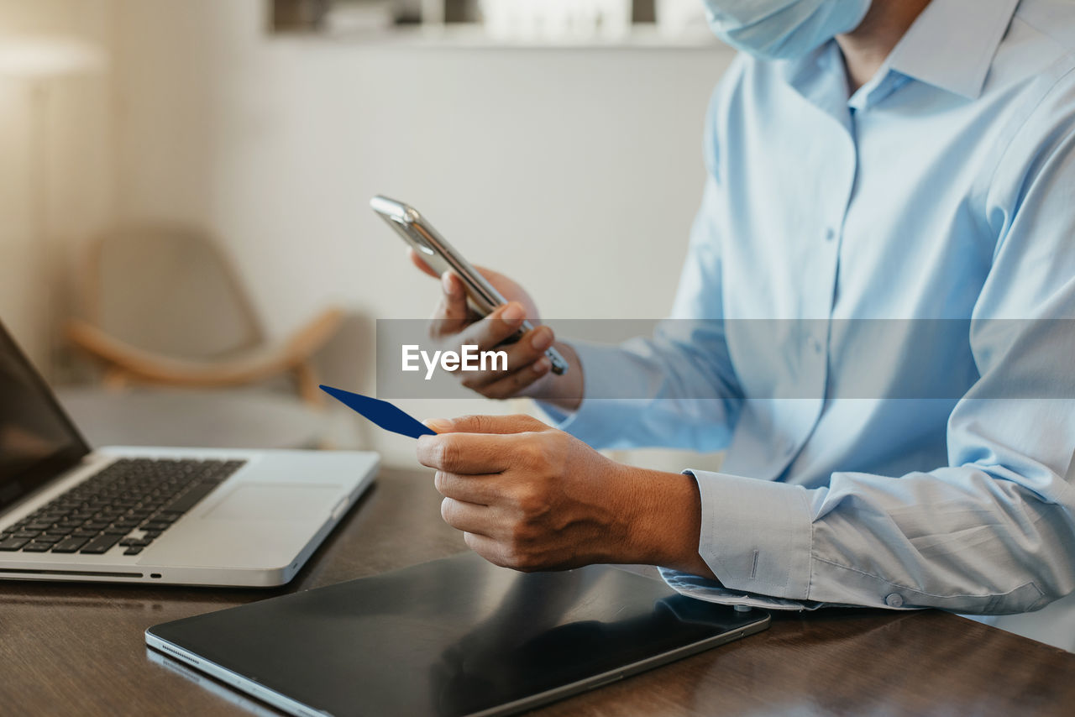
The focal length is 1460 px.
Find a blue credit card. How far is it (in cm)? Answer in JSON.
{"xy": [380, 413], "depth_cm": 75.2}
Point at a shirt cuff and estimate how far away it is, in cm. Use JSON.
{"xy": [756, 534], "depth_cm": 81.1}
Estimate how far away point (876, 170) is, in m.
1.050
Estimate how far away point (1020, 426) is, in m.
0.870
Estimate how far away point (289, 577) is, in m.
0.815
